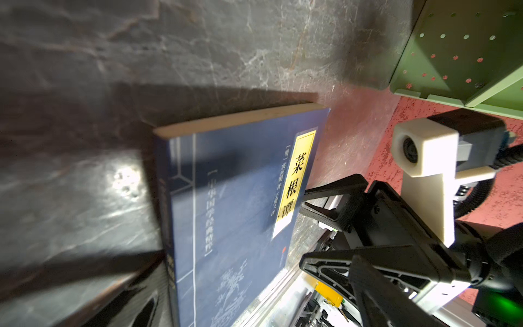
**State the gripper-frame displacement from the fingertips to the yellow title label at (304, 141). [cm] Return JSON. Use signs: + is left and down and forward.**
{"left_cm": -3.3, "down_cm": -4.0, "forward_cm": 6.5}

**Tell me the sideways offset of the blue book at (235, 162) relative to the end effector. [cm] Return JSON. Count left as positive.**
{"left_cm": 1.1}

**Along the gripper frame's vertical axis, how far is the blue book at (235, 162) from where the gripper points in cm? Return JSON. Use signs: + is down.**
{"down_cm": -5.0}

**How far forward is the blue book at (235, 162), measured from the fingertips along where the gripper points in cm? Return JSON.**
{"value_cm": 1.3}

